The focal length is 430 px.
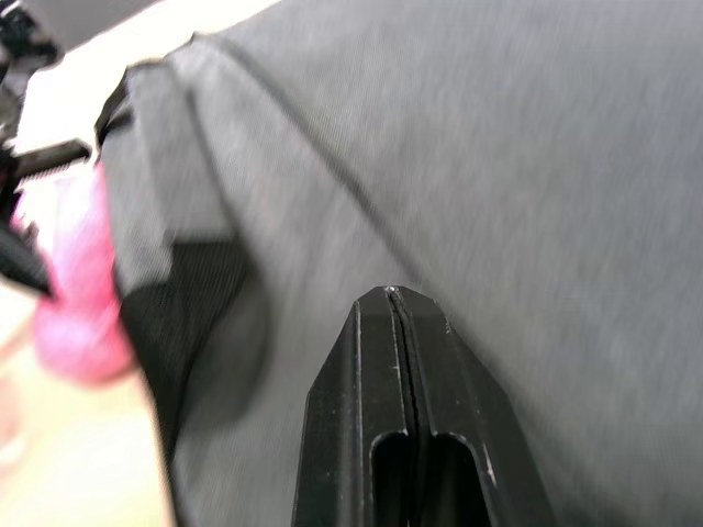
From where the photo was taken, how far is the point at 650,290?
86 millimetres

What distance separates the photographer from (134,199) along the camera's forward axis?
14.4 cm

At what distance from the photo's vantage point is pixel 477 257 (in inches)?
3.99

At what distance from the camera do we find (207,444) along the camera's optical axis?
0.337 feet

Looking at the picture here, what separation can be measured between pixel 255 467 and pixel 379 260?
5.7 centimetres

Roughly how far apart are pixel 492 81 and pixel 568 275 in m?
0.066

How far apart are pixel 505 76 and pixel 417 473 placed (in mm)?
114

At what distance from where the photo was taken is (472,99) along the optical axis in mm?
126

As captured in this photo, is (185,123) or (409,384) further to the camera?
(185,123)

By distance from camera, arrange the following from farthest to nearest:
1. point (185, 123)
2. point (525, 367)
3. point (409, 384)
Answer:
point (185, 123) → point (525, 367) → point (409, 384)

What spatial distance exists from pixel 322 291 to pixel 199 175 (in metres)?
0.065

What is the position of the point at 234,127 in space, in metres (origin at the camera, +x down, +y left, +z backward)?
(-0.046, 0.041, -0.151)

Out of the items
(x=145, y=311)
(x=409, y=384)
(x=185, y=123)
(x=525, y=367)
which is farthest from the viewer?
(x=185, y=123)

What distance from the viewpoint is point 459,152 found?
11.8 centimetres

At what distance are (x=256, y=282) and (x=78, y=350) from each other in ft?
0.350

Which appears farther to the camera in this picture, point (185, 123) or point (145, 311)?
point (185, 123)

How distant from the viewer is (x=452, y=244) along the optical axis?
0.105 metres

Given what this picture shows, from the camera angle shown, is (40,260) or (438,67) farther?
(40,260)

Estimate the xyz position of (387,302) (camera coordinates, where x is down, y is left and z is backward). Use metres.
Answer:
(0.008, -0.007, -0.083)

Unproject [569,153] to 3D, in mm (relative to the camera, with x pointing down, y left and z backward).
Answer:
(-27, -55, -108)

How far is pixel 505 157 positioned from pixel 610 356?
56mm

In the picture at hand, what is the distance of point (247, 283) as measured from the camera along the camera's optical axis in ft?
0.390

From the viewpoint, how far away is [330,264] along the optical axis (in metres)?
0.116
